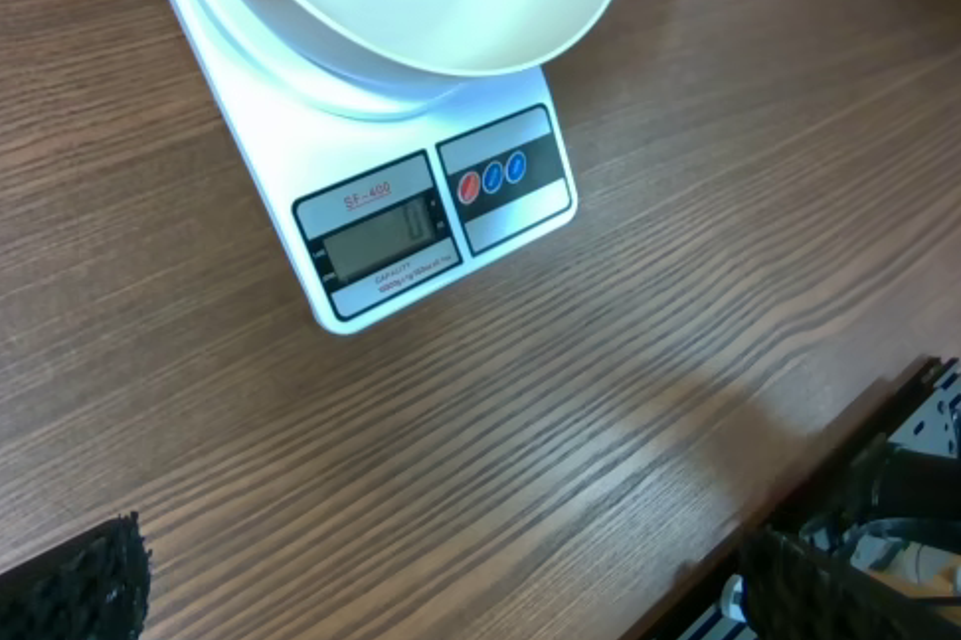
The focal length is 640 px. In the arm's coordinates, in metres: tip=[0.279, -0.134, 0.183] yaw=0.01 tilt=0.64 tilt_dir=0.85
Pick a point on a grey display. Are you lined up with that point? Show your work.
Grey display: pixel (394, 232)
Where the gripper would land if it went straight down: (249, 410)
Error right in the image ≈ 0.058 m
Error up in the image ≈ 0.078 m
Image right, in the arm's axes = (cos(yaw), sin(yaw)) = (cos(0.01), sin(0.01)) = (1.000, 0.010)
Image up, in the arm's axes = (-sin(yaw), cos(yaw)) = (-0.010, 1.000)
Move = error right × image right + error up × image up = 0.058 × (1.000, 0.010) + 0.078 × (-0.010, 1.000) = (0.057, 0.079) m
Goal = tip + move = (0.279, -0.134) + (0.057, 0.079) = (0.336, -0.055) m
Distance to move = √(0.057² + 0.079²) = 0.097 m
Lined up (within 0.02 m)? 0.097 ≥ 0.02, so no
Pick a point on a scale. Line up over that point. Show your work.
Scale: pixel (412, 174)
Where the gripper would land if it went straight down: (249, 410)
Error right in the image ≈ 0.064 m
Error up in the image ≈ 0.103 m
Image right, in the arm's axes = (cos(yaw), sin(yaw)) = (cos(0.01), sin(0.01)) = (1.000, 0.010)
Image up, in the arm's axes = (-sin(yaw), cos(yaw)) = (-0.010, 1.000)
Move = error right × image right + error up × image up = 0.064 × (1.000, 0.010) + 0.103 × (-0.010, 1.000) = (0.063, 0.104) m
Goal = tip + move = (0.279, -0.134) + (0.063, 0.104) = (0.342, -0.030) m
Distance to move = √(0.063² + 0.104²) = 0.122 m
Lined up to begin with (within 0.02 m)? 0.122 ≥ 0.02, so no
